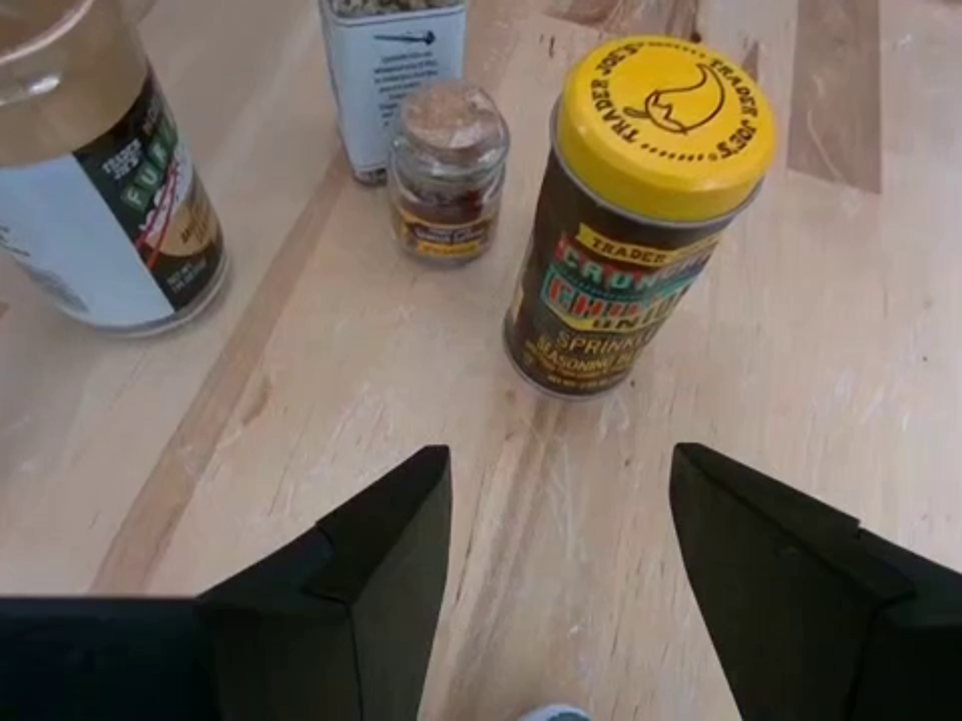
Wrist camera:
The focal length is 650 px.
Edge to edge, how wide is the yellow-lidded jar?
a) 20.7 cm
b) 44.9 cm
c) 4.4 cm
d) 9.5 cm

c

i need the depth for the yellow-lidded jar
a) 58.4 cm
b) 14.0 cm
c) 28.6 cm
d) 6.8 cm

b

